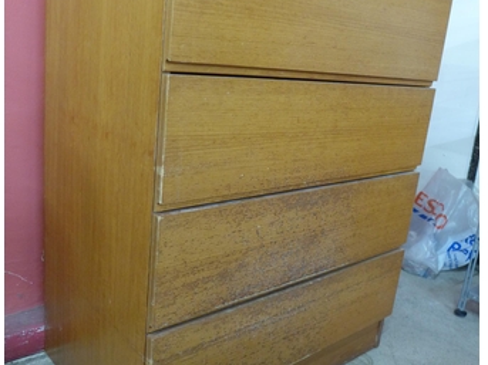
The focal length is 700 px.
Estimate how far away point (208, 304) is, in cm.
124.7
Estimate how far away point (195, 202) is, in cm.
117.5
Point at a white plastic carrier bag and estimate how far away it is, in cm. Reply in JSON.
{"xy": [443, 226], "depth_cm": 236.0}
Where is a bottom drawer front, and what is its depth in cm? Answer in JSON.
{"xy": [261, 337], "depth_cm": 137.2}
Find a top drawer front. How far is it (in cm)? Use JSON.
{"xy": [296, 10], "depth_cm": 120.6}
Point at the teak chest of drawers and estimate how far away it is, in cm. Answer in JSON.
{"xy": [224, 165], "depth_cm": 118.7}
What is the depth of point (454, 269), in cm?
242.1
